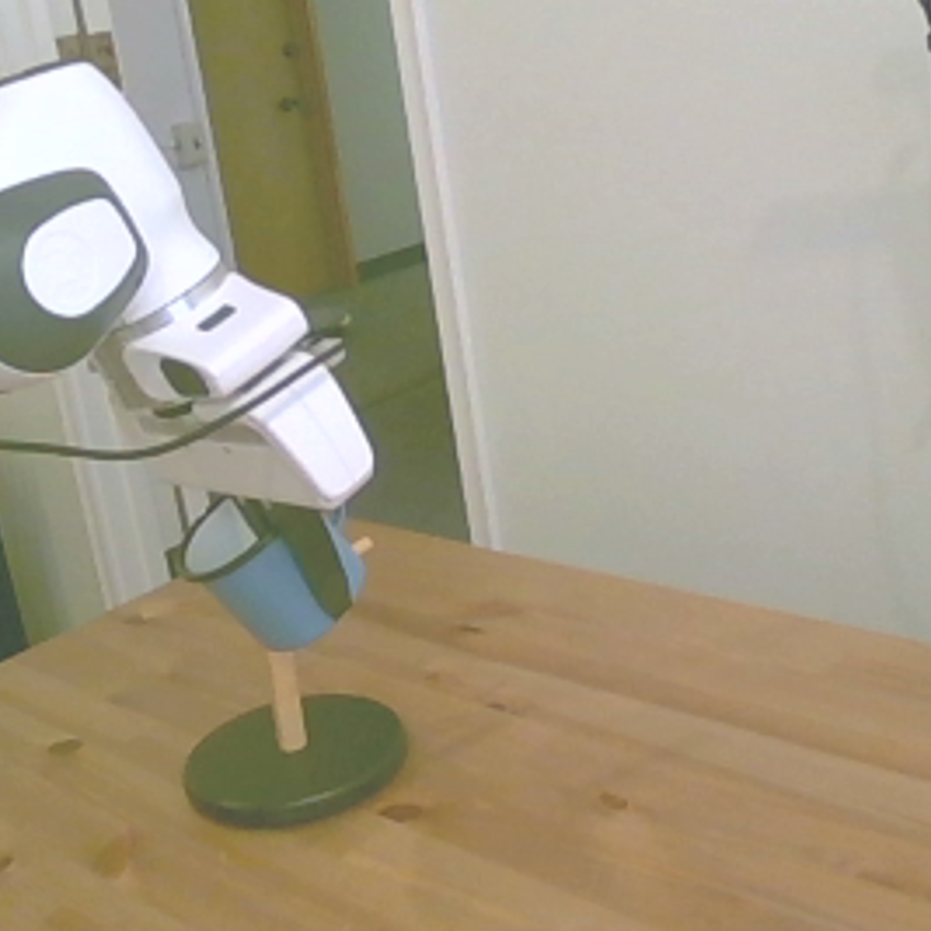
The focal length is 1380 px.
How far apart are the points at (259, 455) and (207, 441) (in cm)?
5.1
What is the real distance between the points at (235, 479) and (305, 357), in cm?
10.7
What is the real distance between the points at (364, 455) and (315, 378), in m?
0.048
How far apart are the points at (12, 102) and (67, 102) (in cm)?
2.6
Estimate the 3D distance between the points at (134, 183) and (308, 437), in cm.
15.5
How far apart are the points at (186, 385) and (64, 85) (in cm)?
15.9
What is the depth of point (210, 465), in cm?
78.8
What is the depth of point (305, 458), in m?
0.697
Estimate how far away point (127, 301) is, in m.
0.666
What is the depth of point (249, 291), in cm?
73.1
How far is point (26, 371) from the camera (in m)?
0.629
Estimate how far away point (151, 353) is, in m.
0.705
